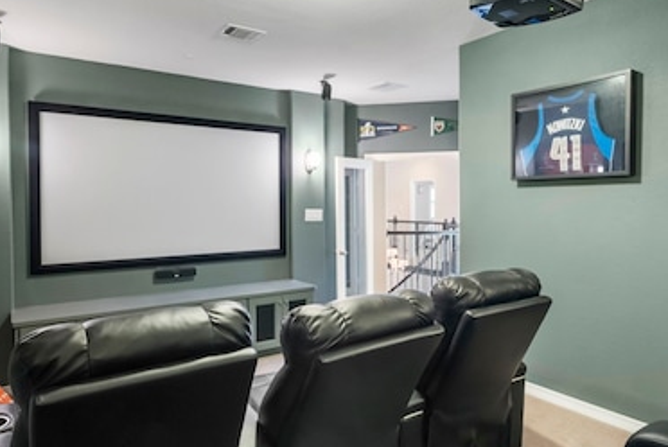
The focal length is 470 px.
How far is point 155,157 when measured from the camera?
177 inches

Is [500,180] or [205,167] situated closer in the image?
[500,180]

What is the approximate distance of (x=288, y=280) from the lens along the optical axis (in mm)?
5282

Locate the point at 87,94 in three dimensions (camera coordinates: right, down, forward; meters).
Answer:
(-2.23, -1.17, 4.15)

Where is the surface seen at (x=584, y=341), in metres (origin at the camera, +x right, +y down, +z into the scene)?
(1.71, 0.81, 3.28)

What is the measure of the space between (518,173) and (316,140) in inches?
104

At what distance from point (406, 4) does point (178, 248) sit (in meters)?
3.11

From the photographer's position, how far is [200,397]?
1339mm

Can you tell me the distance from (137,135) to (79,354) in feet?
11.9

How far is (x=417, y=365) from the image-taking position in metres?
1.82

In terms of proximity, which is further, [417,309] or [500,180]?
[500,180]

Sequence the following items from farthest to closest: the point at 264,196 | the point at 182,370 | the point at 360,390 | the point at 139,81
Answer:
the point at 264,196 > the point at 139,81 > the point at 360,390 > the point at 182,370

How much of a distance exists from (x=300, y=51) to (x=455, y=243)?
14.4 ft

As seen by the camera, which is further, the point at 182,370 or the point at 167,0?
the point at 167,0

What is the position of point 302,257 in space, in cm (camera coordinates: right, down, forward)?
(-38, 39, 549)

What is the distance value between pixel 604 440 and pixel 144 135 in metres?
4.34

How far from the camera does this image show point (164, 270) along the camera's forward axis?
181 inches

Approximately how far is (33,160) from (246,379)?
352 centimetres

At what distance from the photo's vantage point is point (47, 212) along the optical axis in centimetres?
401

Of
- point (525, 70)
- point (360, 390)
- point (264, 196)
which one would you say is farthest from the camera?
point (264, 196)

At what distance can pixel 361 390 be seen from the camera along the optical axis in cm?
170

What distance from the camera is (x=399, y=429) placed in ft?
6.92

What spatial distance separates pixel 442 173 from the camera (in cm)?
1192
